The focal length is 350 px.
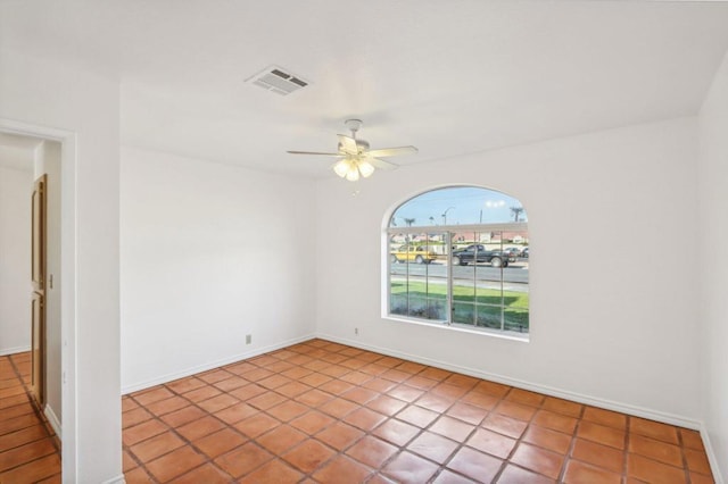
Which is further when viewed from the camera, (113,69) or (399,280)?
(399,280)

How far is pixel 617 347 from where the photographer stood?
3.25 metres

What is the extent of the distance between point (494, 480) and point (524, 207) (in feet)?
8.55

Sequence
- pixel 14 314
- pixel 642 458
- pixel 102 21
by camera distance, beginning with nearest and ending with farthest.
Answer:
pixel 102 21 < pixel 642 458 < pixel 14 314

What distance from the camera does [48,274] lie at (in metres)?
3.03

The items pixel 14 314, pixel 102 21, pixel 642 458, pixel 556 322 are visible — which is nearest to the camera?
pixel 102 21

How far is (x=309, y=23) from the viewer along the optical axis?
1.70 metres

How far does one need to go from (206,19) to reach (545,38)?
5.58ft

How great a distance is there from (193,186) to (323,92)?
258cm

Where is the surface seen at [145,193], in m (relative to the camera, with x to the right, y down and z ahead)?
(-2.42, -0.53, 3.86)

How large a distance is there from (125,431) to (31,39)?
287 cm

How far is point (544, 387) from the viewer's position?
3.63 m

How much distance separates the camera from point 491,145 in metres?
3.83

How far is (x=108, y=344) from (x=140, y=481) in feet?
3.11

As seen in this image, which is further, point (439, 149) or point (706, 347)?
point (439, 149)

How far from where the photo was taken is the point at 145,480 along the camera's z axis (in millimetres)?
2326

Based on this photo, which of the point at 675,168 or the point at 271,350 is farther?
the point at 271,350

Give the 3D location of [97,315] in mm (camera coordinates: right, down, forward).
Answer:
(-1665, 458, 2180)

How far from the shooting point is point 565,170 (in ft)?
11.5

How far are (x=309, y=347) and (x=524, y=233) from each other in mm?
3416

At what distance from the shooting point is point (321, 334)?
5730 millimetres

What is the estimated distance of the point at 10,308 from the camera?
4938 mm

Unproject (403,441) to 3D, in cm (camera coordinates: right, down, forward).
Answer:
(31, 160, 279)
